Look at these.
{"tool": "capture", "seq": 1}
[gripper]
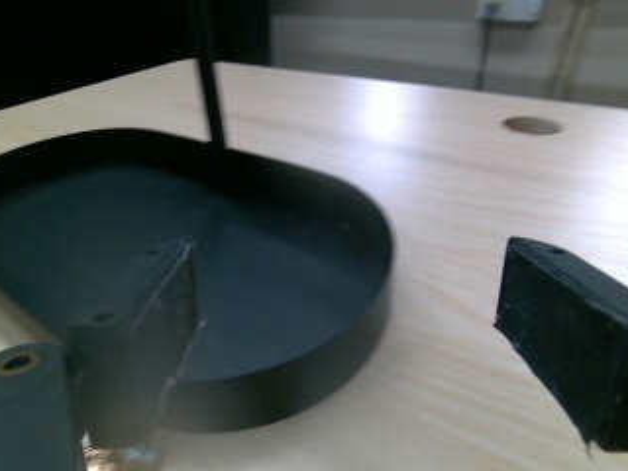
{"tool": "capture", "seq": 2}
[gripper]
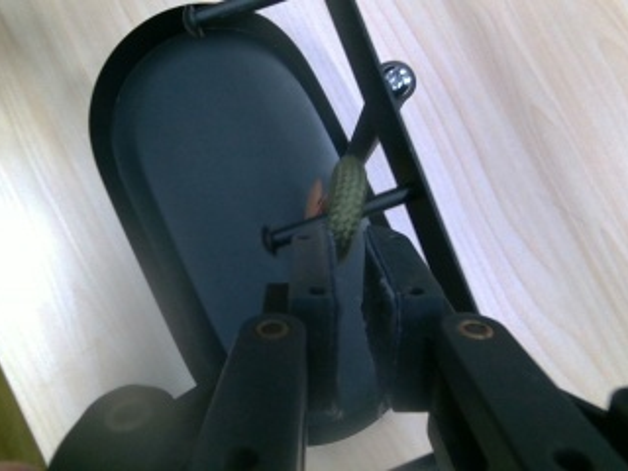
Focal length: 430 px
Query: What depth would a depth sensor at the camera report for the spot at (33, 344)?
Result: 29.5 cm
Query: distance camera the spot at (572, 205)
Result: 30.3 cm
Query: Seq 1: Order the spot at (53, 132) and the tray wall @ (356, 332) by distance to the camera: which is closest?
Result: The tray wall @ (356, 332)
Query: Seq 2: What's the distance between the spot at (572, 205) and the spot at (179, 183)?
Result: 27.8 cm
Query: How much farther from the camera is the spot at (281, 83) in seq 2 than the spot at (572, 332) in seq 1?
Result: 22.6 cm
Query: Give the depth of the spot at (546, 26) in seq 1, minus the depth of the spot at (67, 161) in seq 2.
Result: 90.0 cm
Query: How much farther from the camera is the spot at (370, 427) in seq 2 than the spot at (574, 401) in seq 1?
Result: 22.4 cm
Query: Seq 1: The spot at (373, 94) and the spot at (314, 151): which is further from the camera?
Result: The spot at (373, 94)
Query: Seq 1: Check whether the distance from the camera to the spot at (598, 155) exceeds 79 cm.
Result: No
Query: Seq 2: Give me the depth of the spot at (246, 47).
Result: 30.1 cm
